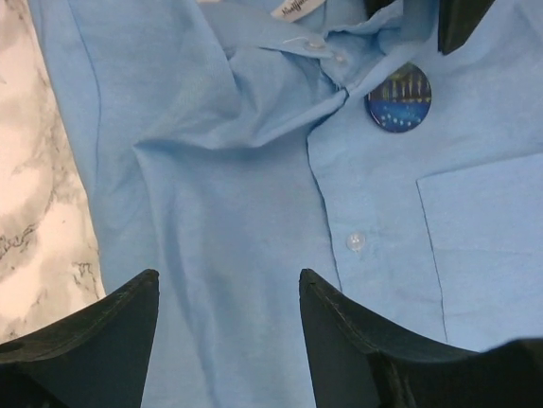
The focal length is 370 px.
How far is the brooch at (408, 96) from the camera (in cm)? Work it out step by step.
Real span: about 4.2 cm
Endpoints: (376, 123), (428, 81)
Span in pixels = sqrt((428 - 376)^2 + (123 - 81)^2) = 67 px
Depth = focal length * real span / span in pixels = 370 * 4.2 / 67 = 23.2 cm
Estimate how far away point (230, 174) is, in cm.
23.3
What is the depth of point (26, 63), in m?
0.256
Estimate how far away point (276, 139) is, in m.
0.233
